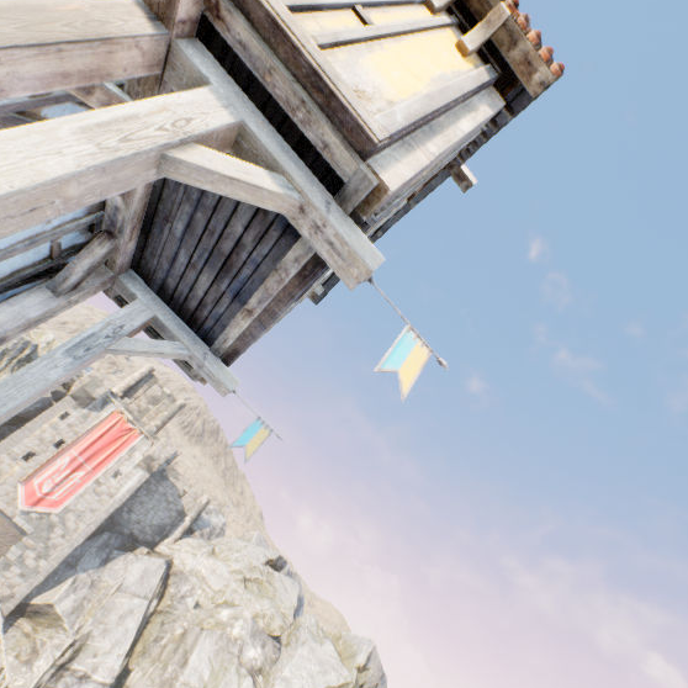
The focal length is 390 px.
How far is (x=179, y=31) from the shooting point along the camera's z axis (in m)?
2.36

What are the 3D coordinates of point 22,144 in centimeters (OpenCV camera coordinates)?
(-131, -81, 163)

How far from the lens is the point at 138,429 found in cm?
3285

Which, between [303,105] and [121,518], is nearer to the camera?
[303,105]

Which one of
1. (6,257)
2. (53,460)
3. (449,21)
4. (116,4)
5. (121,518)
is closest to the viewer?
(116,4)

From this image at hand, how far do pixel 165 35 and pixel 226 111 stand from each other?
1.72 ft

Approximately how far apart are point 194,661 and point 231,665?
2.51m

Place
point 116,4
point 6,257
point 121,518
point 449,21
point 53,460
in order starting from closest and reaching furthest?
point 116,4 < point 6,257 < point 449,21 < point 53,460 < point 121,518

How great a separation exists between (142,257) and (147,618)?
3506cm

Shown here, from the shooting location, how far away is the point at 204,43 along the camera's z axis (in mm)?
2520

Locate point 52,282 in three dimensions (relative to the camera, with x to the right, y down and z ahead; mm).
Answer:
(-2913, -604, 3935)

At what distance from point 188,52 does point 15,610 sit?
37450mm

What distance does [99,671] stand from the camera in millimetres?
25124

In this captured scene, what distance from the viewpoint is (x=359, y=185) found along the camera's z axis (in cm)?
249

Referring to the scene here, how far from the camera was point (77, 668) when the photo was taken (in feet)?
81.4

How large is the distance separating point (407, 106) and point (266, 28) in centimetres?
99

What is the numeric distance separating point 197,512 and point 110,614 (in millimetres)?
10144

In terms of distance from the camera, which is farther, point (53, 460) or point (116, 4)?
point (53, 460)

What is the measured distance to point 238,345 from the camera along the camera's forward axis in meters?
4.41

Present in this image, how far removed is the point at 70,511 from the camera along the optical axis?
93.7ft

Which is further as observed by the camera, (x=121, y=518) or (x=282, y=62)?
(x=121, y=518)

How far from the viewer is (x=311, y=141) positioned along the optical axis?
2.49 metres

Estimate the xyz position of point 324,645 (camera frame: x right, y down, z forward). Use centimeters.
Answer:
(-150, 2295, 2921)
